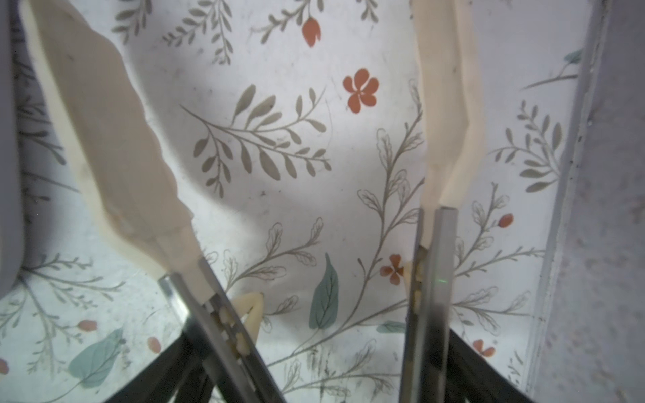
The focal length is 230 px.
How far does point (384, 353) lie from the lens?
0.113m

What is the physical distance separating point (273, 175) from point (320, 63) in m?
0.050

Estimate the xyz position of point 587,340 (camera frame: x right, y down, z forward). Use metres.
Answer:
(0.175, 0.088, 0.147)

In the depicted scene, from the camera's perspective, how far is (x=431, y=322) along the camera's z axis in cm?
6.8

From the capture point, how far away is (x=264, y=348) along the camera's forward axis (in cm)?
11.0

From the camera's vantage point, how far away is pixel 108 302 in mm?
104

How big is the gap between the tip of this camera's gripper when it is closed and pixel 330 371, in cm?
3.7

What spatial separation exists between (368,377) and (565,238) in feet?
0.562

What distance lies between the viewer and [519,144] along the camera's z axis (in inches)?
4.18

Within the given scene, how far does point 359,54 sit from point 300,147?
4.6 cm

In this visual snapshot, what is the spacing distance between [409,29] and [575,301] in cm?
20.1

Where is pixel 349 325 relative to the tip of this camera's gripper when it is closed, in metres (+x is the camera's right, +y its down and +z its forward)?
(0.015, 0.009, 0.016)

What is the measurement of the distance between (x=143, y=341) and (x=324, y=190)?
0.108m

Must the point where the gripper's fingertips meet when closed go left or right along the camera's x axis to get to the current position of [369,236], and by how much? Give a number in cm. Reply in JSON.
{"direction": "right", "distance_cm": 2.4}

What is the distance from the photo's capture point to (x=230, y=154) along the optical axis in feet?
0.329

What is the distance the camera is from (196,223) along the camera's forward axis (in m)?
0.102

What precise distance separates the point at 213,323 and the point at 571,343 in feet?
0.759

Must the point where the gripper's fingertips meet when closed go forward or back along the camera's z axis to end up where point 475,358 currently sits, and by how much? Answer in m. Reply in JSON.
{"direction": "back", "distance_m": 0.026}

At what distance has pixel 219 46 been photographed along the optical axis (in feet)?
0.315

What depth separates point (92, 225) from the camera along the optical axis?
0.100 m

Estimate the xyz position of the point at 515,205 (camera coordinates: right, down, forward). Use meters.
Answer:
(0.094, 0.004, 0.109)

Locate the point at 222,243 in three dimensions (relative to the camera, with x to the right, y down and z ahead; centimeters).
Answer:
(-4.5, 2.0, 10.4)
